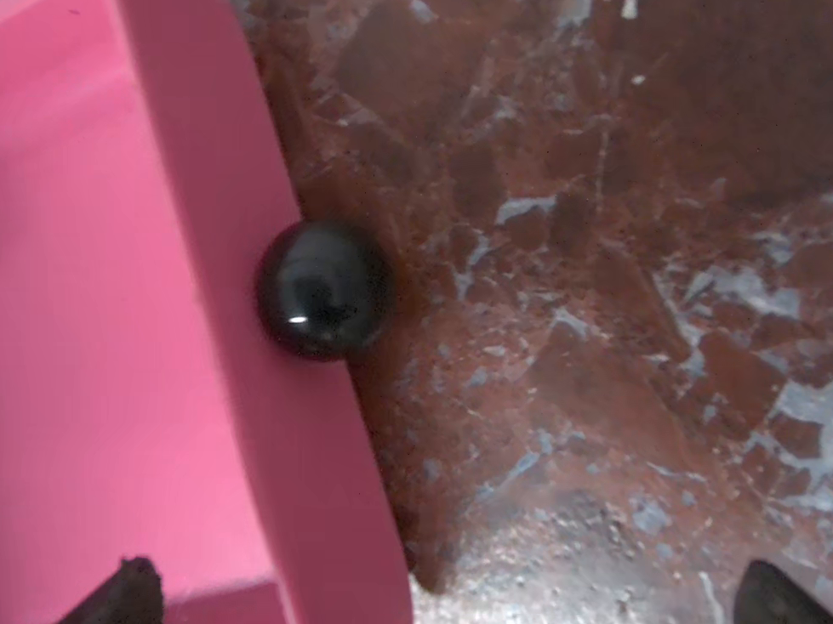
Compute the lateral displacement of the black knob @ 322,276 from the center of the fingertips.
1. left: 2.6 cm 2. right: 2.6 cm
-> 1
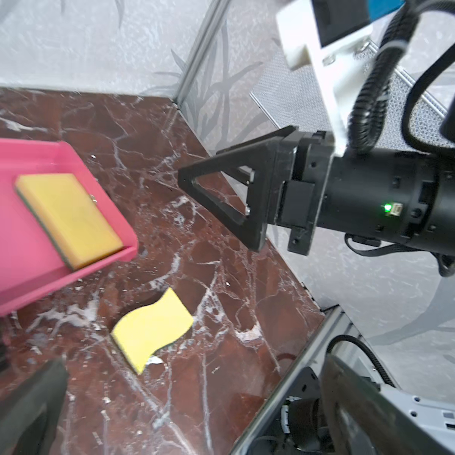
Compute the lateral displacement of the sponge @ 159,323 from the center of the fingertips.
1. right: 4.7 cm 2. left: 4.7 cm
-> 2
